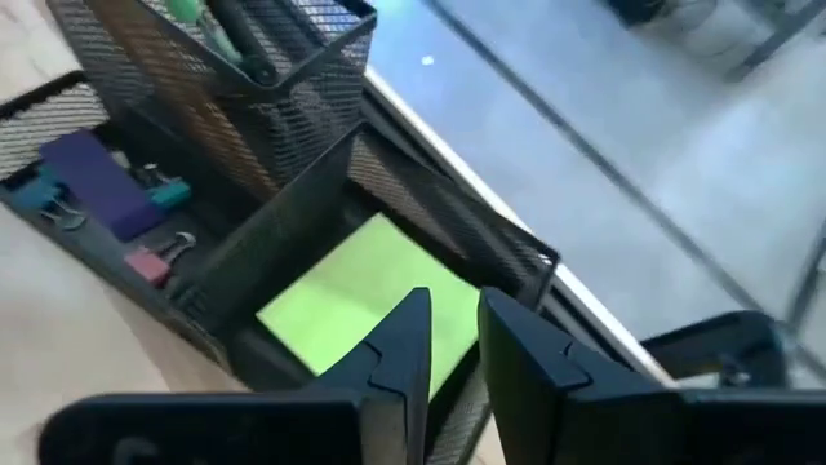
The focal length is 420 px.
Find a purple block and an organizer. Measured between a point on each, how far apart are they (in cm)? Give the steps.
Purple block: at (105, 187), depth ≈ 18.3 cm
Organizer: at (267, 239), depth ≈ 17.8 cm
Gap across the image ≈ 7.7 cm
Depth gap = 18.3 - 17.8 = 0.5 cm
Straight-line distance = sqrt(gap across the image^2 + depth gap^2) = sqrt(7.7^2 + 0.5^2) = 7.7 cm
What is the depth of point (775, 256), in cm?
168.8
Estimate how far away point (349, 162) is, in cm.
20.7
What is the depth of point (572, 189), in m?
1.49
